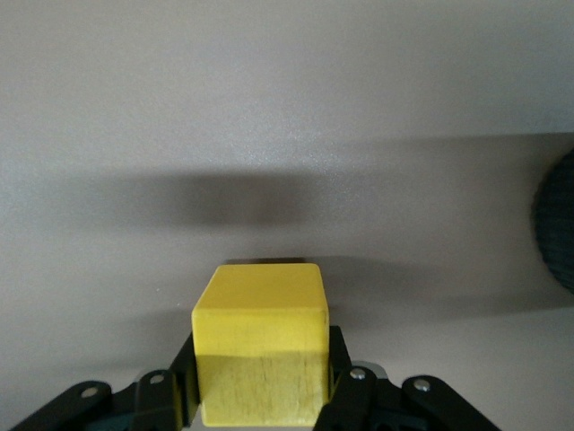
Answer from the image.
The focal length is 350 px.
block position in the image	(260, 351)
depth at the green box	green box not found
